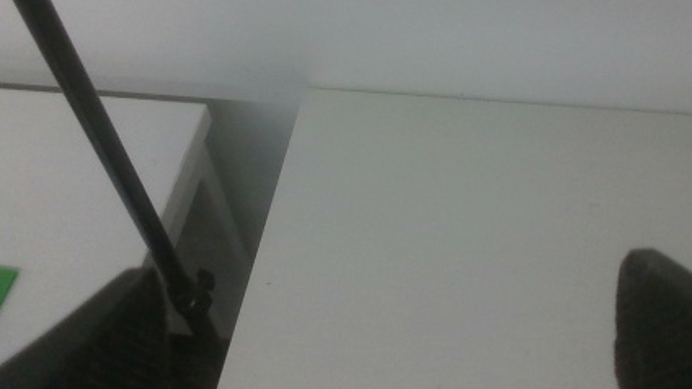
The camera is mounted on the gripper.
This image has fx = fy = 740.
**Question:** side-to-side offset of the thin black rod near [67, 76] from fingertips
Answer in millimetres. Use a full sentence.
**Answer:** In the left-right direction, the thin black rod near [67, 76] is displaced from the claw by 181 millimetres left.

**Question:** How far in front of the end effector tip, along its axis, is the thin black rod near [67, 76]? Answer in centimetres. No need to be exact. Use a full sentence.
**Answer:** Measured along the approach axis, the fingertips are short of the thin black rod near [67, 76] by 31 centimetres.

